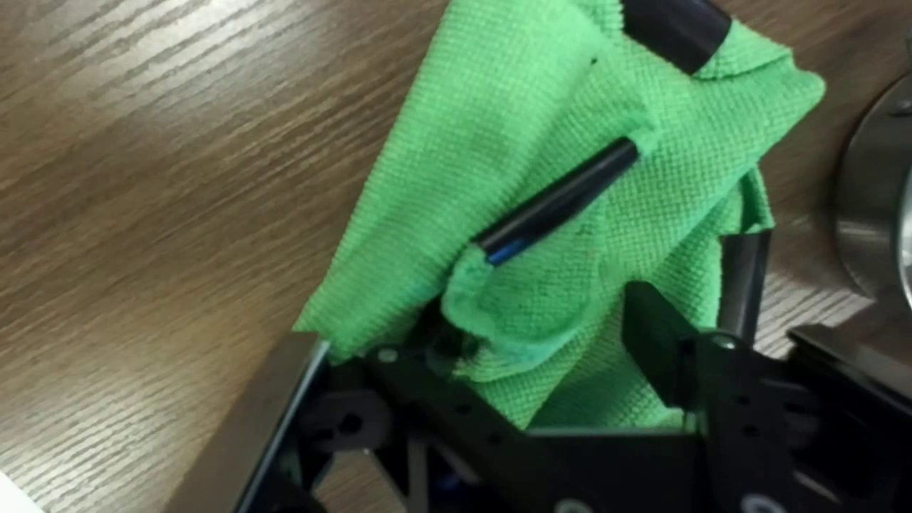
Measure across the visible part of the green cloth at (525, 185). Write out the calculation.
Real span ≈ 10.4 cm
Opposite edges: (394, 123), (721, 277)
Span in pixels = √((721 - 394)² + (277 - 123)²) = 361 px
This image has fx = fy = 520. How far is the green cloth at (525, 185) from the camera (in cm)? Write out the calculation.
Depth = focal length × real span / span in pixels = 520 × 10.4 / 361 = 15.0 cm
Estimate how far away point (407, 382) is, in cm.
10.5
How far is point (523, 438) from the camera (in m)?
0.084
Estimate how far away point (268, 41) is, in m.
0.141
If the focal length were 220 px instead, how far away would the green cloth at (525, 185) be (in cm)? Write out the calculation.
Depth = focal length × real span / span in pixels = 220 × 10.4 / 361 = 6.3 cm
